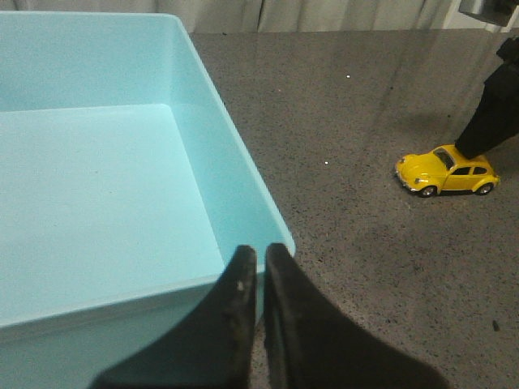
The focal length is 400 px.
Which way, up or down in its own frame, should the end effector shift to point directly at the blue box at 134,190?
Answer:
Down
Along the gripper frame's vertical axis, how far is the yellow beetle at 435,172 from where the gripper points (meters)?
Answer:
0.065 m down
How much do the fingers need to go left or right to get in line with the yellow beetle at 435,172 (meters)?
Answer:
0.182 m to the right
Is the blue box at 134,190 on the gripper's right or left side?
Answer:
Left
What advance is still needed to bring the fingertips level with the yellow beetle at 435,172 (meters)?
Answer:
About 0.285 m
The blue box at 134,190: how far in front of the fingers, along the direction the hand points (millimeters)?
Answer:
About 233 mm
